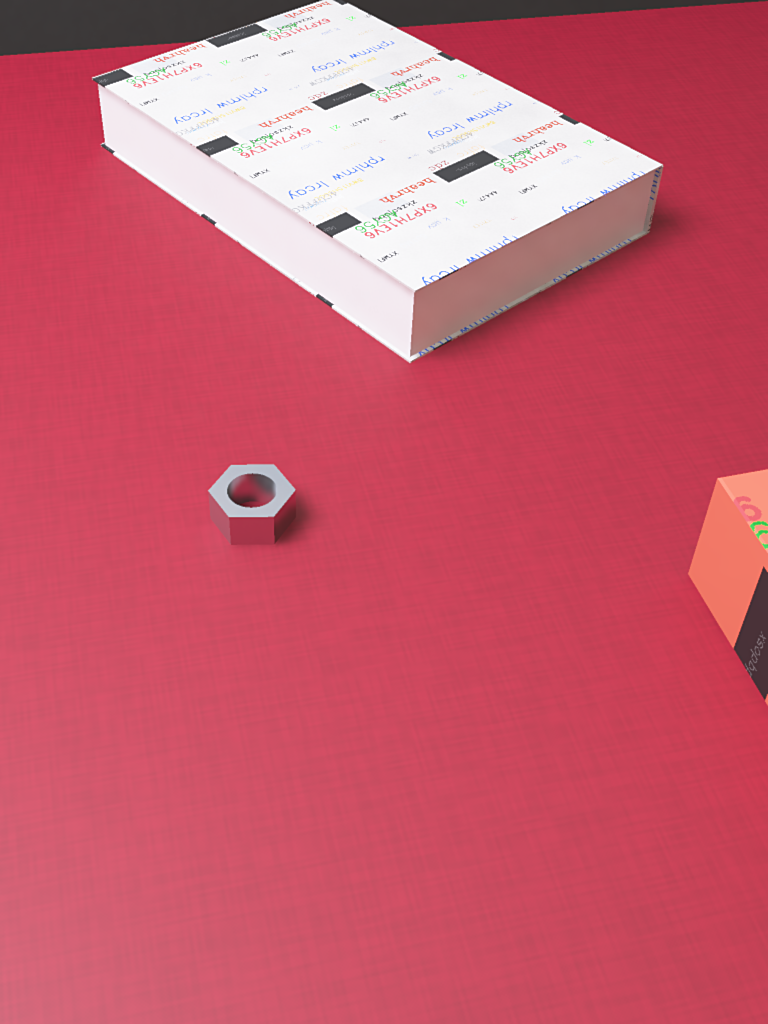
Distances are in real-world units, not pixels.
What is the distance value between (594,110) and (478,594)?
13.67 inches

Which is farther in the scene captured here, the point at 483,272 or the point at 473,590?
the point at 483,272

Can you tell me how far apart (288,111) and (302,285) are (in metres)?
0.09

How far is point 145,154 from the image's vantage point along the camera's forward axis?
595mm

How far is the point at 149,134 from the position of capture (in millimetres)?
584

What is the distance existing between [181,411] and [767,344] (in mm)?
241

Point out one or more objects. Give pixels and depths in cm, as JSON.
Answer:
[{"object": "book", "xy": [378, 169], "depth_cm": 54.8}]

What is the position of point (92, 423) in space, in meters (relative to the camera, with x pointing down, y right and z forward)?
(-0.033, -0.109, 0.477)

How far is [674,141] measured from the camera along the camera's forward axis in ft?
2.12

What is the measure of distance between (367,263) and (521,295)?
0.08 meters

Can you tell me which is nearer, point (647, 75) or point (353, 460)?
point (353, 460)

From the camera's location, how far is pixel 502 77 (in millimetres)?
689

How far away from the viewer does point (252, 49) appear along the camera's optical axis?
623 millimetres

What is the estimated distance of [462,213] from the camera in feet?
1.72

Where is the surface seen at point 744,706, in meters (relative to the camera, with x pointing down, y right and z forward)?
(0.060, 0.111, 0.396)

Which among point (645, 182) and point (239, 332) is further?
point (645, 182)

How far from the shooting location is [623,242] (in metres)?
0.58

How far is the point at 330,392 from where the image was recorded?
19.50 inches
